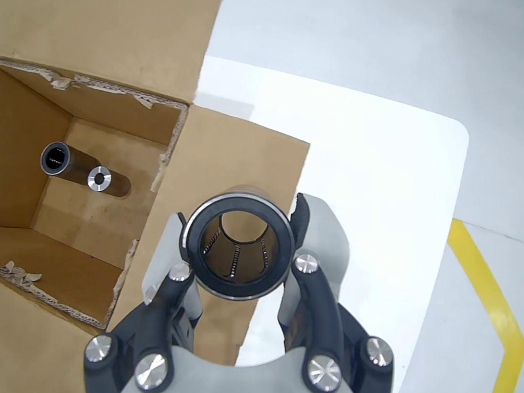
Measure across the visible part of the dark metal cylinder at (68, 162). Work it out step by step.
True size ≈ 4.7 cm
Edges: (61, 178), (75, 149)
Apparent size = √((75 - 61)² + (178 - 149)²) = 32 px
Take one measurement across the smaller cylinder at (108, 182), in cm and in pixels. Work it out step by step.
True size ≈ 3.5 cm
Edges: (106, 193), (112, 170)
Apparent size = √((112 - 106)² + (193 - 170)²) = 24 px
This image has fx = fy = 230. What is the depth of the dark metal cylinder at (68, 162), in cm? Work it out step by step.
Distance = focal length · true size / apparent size = 230 · 4.7 / 32 = 33.8 cm
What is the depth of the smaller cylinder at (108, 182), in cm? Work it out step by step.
Distance = focal length · true size / apparent size = 230 · 3.5 / 24 = 33.5 cm
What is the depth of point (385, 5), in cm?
104.4
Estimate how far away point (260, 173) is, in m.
0.203
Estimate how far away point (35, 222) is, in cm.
39.4
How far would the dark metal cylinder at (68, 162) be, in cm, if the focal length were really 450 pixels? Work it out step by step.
Distance = focal length · true size / apparent size = 450 · 4.7 / 32 = 66.1 cm
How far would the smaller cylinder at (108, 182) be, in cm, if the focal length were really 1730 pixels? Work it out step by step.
Distance = focal length · true size / apparent size = 1730 · 3.5 / 24 = 252.3 cm
